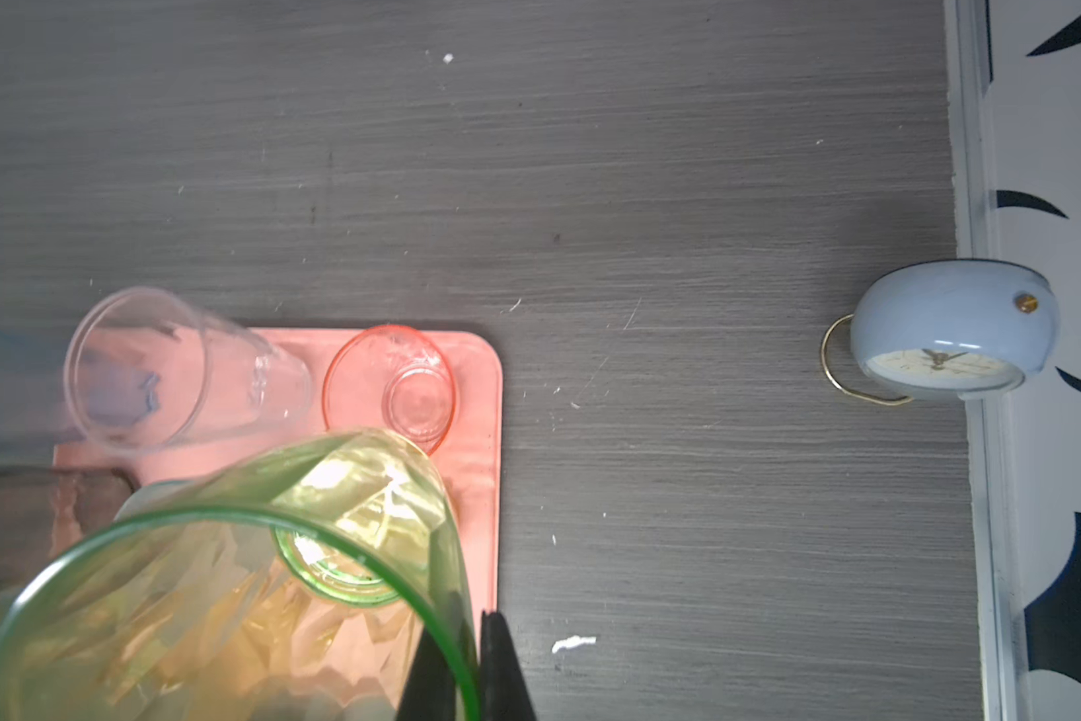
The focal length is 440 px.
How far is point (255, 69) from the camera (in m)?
0.402
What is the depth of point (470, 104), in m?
0.379
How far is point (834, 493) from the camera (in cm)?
32.5
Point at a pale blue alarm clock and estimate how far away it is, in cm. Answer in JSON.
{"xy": [948, 337], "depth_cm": 24.7}
